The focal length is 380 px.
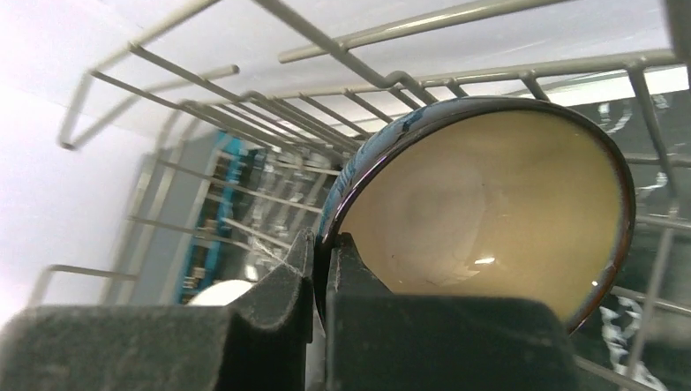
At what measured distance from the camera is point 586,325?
23.1 centimetres

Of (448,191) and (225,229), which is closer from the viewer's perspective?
(448,191)

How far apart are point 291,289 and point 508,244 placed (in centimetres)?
11.6

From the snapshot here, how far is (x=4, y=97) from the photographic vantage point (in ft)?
2.019

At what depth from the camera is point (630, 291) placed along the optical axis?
22.1 cm

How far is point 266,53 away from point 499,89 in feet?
0.713

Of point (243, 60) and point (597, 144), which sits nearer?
point (597, 144)

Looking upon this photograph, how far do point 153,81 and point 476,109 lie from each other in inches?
18.39

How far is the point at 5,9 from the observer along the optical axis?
0.398 metres

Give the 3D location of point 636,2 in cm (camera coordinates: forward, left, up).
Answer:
(22.8, -17.6, 11.7)

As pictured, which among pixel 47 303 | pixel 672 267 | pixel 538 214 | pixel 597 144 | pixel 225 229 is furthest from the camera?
pixel 47 303

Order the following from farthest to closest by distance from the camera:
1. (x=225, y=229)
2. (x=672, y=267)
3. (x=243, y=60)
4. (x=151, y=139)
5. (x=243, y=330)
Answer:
(x=151, y=139), (x=225, y=229), (x=243, y=60), (x=672, y=267), (x=243, y=330)

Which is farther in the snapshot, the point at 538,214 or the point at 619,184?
the point at 538,214

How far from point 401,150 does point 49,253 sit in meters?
0.761

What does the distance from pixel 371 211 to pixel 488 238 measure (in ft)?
0.188

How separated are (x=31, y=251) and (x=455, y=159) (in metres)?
0.758

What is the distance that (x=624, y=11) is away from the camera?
237 millimetres

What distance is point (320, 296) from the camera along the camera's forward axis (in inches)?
4.52

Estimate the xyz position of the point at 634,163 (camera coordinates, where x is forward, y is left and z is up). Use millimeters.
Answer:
(239, -183, 20)

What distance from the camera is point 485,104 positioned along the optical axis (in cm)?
11.8

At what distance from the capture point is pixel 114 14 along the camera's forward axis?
36.3cm

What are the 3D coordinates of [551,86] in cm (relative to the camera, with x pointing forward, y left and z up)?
(28.9, -15.7, 8.3)

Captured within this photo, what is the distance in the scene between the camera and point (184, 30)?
14.21 inches
